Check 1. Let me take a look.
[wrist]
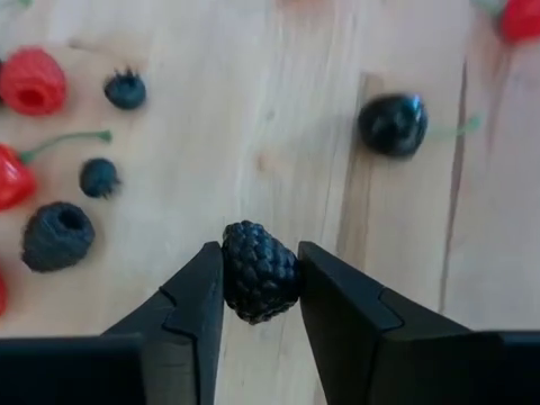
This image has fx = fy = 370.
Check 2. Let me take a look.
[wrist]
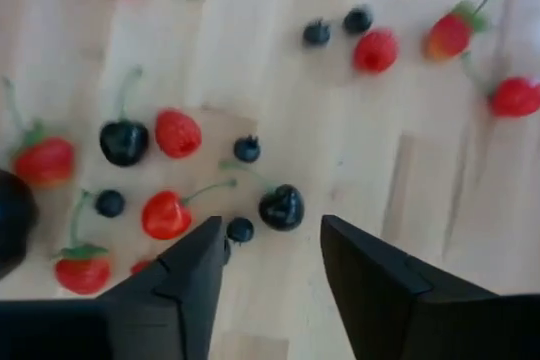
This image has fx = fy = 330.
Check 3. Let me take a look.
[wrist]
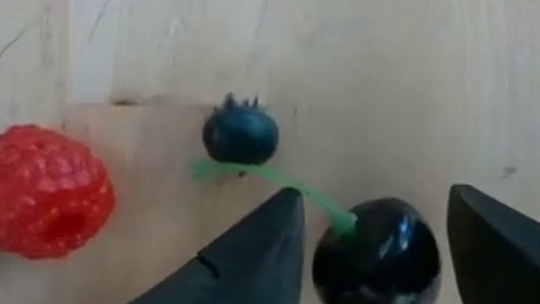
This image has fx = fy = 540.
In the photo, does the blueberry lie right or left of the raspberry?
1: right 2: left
1
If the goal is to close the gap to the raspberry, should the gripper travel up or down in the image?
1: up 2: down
1
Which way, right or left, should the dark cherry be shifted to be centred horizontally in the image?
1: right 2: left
2
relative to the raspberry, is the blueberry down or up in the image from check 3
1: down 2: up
2
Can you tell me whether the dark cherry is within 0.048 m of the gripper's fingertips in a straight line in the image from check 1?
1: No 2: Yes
1
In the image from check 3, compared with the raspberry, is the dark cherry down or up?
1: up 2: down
2
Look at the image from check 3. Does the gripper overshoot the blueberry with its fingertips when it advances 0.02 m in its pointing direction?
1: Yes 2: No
1
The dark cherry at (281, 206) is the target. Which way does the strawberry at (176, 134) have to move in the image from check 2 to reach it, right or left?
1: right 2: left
1
